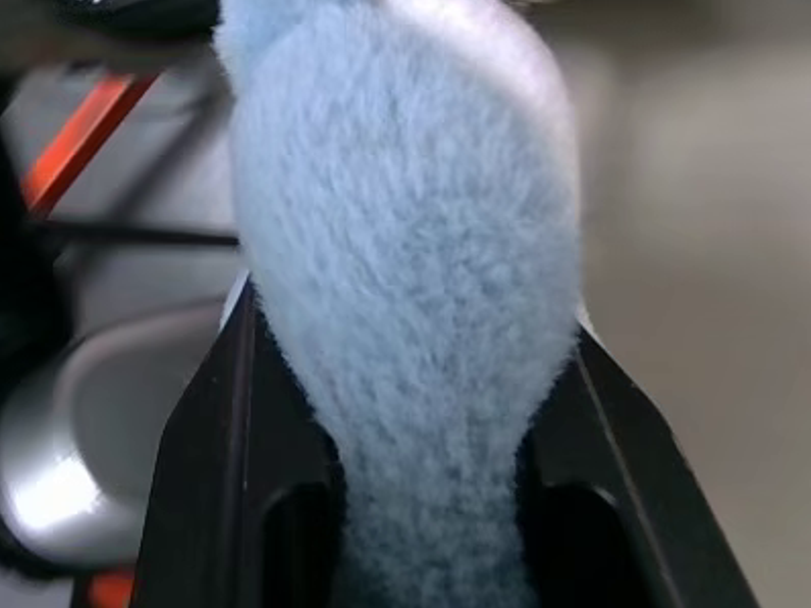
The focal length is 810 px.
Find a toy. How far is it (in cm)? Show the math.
Pixel: (394, 227)
Endpoints: (248, 268), (580, 227)
Span in pixels = √((580 - 248)² + (268 - 227)²) = 335 px
Physical span ≈ 2.8 cm
Depth = focal length · physical span / span in pixels = 810 · 2.8 / 335 = 6.8 cm
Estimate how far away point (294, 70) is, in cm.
6.8
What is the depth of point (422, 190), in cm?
6.2
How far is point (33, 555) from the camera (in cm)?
28.8
